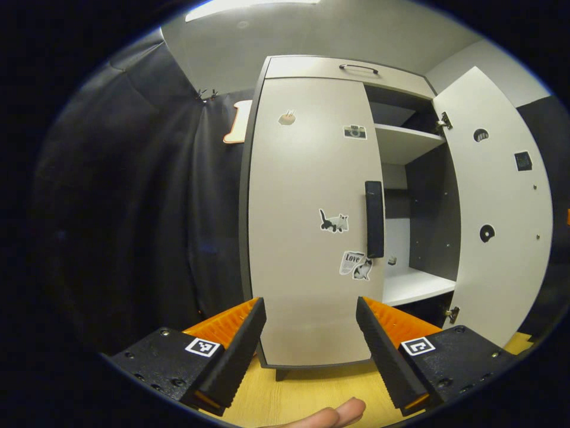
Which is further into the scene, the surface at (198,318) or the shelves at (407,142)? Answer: surface at (198,318)
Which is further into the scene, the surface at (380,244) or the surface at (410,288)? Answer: surface at (410,288)
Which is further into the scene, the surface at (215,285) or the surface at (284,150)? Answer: surface at (215,285)
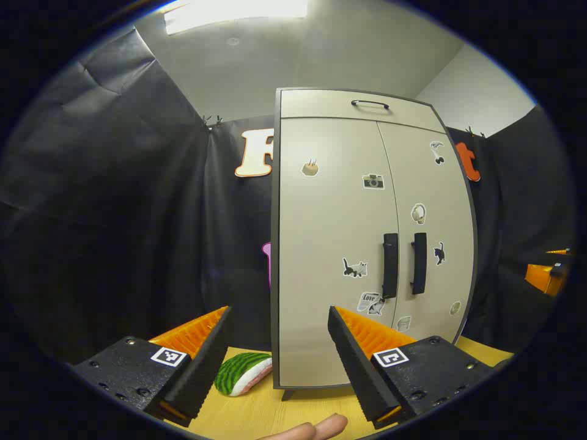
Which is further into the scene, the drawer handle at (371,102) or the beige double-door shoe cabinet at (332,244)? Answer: drawer handle
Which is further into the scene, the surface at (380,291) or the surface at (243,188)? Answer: surface at (243,188)
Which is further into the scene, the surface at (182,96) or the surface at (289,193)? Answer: surface at (182,96)
